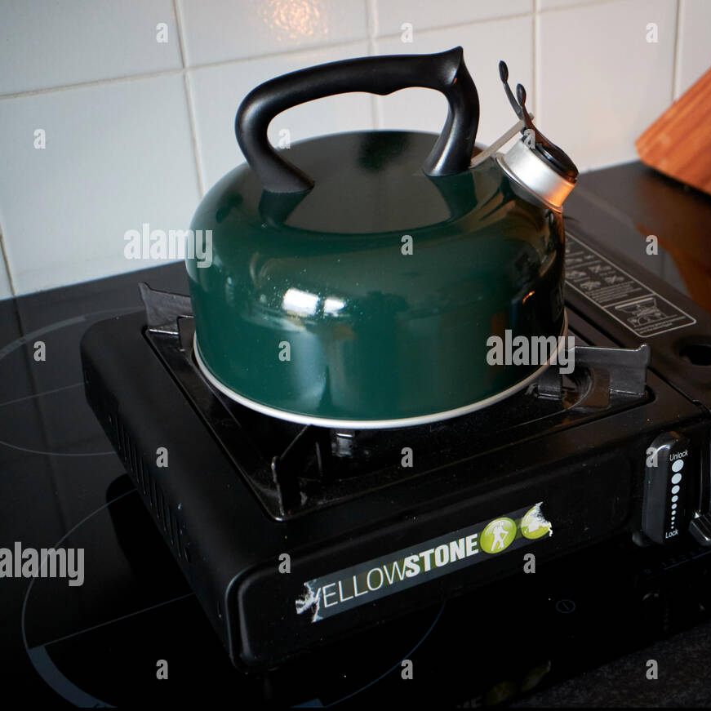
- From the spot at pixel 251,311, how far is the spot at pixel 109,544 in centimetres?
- The segment joining the spot at pixel 251,311 and the spot at pixel 109,544 has a length of 19.4 cm.
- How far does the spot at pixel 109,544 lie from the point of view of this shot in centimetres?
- From where the picture was taken, the spot at pixel 109,544 is about 86.7 cm away.
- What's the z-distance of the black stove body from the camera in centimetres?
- The z-distance from the camera to the black stove body is 76.9 cm.
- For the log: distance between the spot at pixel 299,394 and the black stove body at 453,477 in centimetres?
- As the crow flies, the spot at pixel 299,394 to the black stove body at 453,477 is 8.3 cm.
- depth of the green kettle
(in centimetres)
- In camera coordinates, the green kettle has a depth of 73.8 cm.
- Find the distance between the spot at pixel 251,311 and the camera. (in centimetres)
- In this image, the depth of the spot at pixel 251,311 is roughly 75.0 cm.
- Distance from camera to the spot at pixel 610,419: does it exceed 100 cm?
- No
